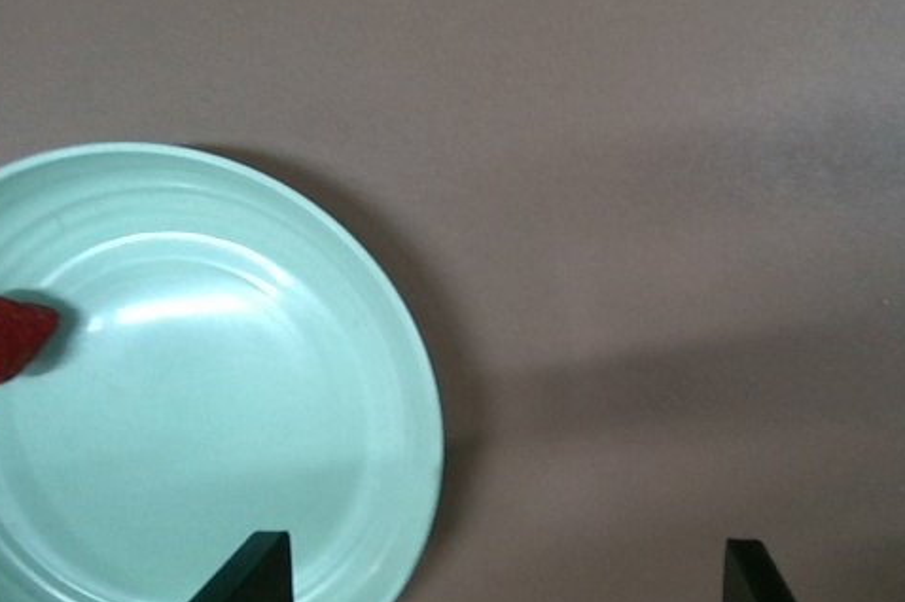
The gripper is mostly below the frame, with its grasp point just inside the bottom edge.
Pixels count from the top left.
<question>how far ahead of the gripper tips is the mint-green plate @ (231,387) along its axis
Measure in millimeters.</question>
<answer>Approximately 103 millimetres.</answer>
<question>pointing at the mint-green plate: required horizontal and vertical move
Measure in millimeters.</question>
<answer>Left by 107 millimetres; up by 22 millimetres.</answer>
